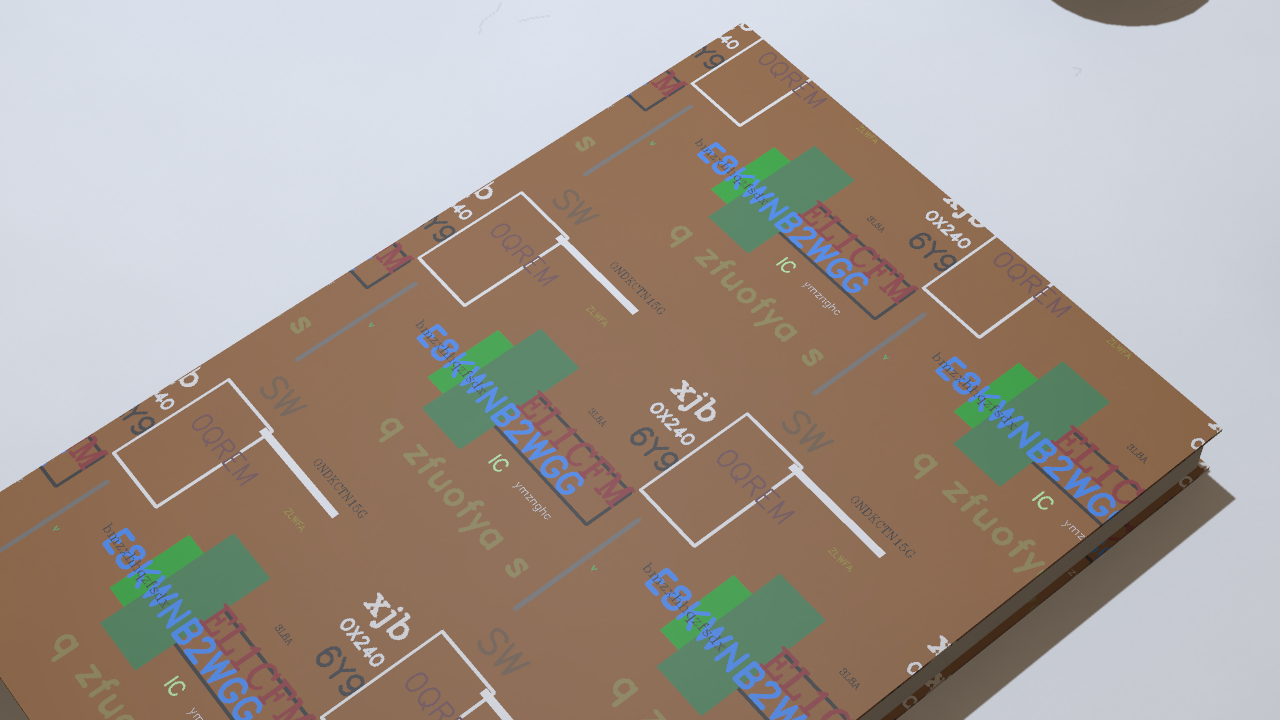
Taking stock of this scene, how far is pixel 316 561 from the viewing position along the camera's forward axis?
383 millimetres

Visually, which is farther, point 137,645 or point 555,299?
point 555,299

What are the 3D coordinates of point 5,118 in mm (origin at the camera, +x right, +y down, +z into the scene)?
(-142, -54, 468)

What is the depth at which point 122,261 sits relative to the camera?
44.4cm

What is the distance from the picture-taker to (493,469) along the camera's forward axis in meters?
0.39

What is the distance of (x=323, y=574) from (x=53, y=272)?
107 millimetres

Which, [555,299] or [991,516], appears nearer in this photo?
[991,516]

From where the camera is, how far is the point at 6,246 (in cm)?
44.7

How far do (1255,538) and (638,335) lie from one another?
123 mm

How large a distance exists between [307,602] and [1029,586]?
131mm

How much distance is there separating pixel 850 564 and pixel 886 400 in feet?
0.12

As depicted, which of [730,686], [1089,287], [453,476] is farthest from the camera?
[1089,287]

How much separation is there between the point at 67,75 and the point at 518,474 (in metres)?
0.16

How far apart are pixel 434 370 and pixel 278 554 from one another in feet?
0.16

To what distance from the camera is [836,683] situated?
364 millimetres

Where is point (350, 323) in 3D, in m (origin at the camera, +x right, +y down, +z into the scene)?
(-0.057, -0.007, 0.413)

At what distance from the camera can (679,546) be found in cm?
38.1

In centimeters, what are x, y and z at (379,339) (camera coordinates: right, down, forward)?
(-5.1, -0.4, 41.1)

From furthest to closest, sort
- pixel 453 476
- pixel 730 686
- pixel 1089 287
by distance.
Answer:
pixel 1089 287 → pixel 453 476 → pixel 730 686

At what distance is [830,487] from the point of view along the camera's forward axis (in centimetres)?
38.7

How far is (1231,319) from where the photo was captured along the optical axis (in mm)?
422

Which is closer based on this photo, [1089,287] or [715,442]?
[715,442]

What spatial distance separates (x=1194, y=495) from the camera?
399 millimetres
